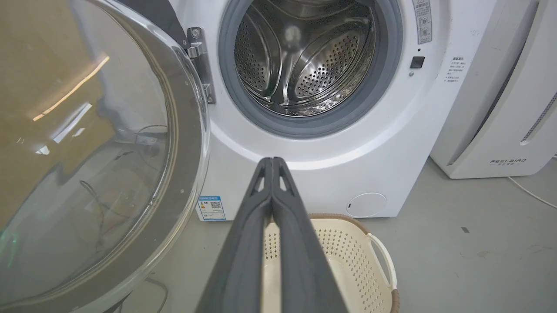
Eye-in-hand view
As far as I can tell, the surface at (293, 38) is 0.707 m from the camera.
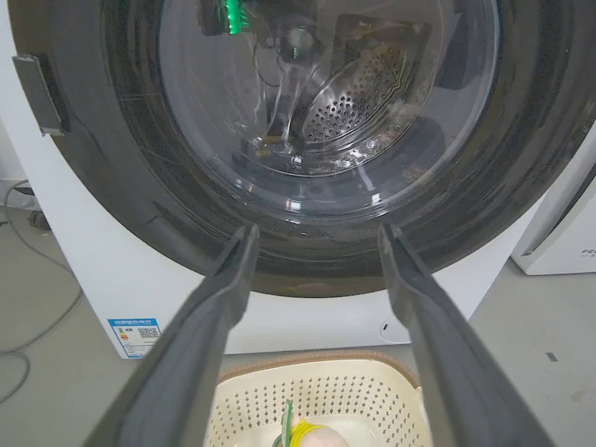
As far as I can tell, the surface at (8, 162) is 0.842 m from the camera.
